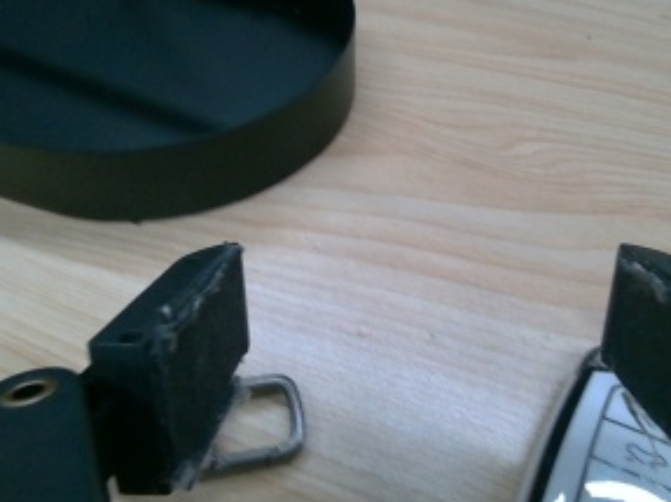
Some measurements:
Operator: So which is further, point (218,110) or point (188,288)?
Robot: point (218,110)
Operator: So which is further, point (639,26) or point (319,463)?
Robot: point (639,26)
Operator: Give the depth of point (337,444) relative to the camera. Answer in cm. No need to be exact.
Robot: 12 centimetres
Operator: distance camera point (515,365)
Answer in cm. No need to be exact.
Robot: 14 centimetres
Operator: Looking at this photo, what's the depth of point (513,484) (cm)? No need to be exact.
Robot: 12 centimetres
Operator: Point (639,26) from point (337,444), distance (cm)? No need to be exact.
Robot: 26 centimetres
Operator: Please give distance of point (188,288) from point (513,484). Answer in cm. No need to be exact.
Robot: 9 centimetres
